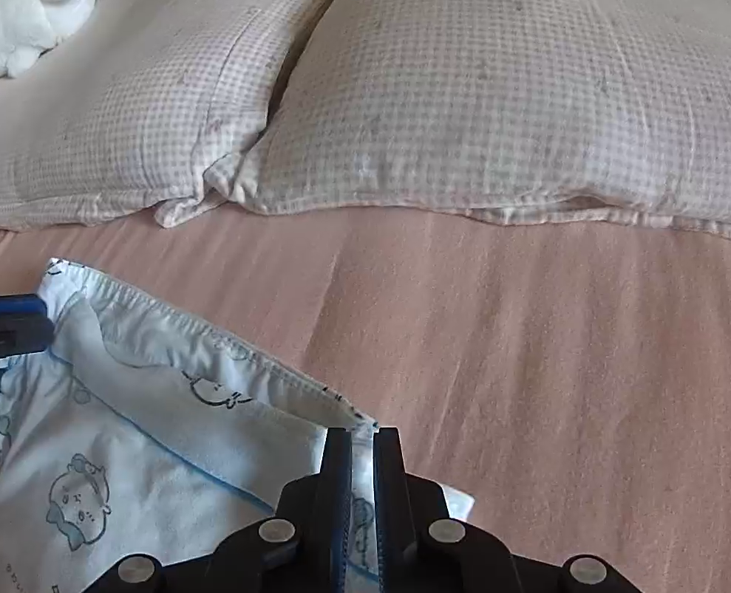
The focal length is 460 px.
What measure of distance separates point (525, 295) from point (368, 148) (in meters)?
0.088

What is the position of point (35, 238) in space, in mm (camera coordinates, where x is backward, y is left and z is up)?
(-250, 223, 43)

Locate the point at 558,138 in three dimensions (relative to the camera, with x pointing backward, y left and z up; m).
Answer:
(-0.167, -0.078, 0.065)

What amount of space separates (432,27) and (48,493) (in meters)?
0.267

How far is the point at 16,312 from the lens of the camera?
0.547 ft

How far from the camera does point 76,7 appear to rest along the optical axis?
1.313ft

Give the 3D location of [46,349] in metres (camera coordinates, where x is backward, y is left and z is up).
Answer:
(-0.184, 0.156, -0.024)

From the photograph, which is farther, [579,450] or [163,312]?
[163,312]

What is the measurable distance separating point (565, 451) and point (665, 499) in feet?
0.129

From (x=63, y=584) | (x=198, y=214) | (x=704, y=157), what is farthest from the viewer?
(x=198, y=214)

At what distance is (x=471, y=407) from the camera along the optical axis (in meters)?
0.143

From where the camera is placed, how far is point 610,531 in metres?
0.111

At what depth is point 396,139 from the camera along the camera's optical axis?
183 mm

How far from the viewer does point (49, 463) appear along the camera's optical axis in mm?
150

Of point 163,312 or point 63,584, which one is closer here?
point 63,584

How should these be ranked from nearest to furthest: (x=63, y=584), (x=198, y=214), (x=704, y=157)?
(x=63, y=584) < (x=704, y=157) < (x=198, y=214)

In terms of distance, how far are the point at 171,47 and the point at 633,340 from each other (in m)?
0.287

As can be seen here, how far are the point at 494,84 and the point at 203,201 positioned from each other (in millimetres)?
152

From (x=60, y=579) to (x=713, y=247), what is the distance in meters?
0.302

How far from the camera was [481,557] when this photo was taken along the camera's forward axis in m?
0.068

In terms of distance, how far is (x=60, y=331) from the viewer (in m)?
0.186

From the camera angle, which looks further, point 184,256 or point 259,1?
point 259,1

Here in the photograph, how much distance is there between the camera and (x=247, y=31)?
0.815 feet
